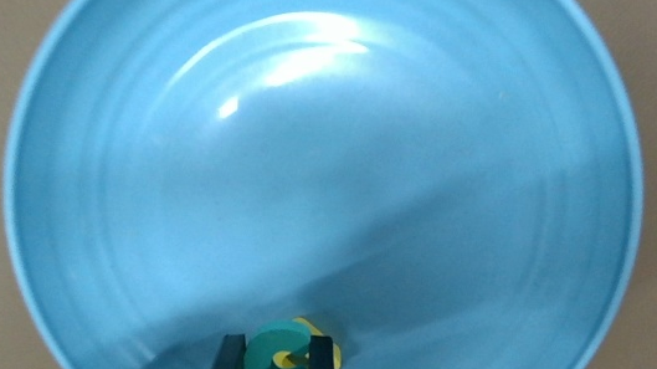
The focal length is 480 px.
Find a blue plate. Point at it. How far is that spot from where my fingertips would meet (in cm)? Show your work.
Where the fingertips would meet: at (275, 363), depth ≈ 16.4 cm
Blue plate: at (314, 127), depth ≈ 16.4 cm
Ahead = object depth − fingertip depth = 16.4 − 16.4 = 0.0 cm
Right of the fingertips ≈ 1.3 cm
Down from the fingertips ≈ -8.1 cm
Distance = √(ahead² + right² + down²) = √(0.0² + 1.3² + (-8.1)²) = 8.2 cm
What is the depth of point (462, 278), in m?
0.17
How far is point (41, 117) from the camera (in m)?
0.15
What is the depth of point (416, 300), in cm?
17.5
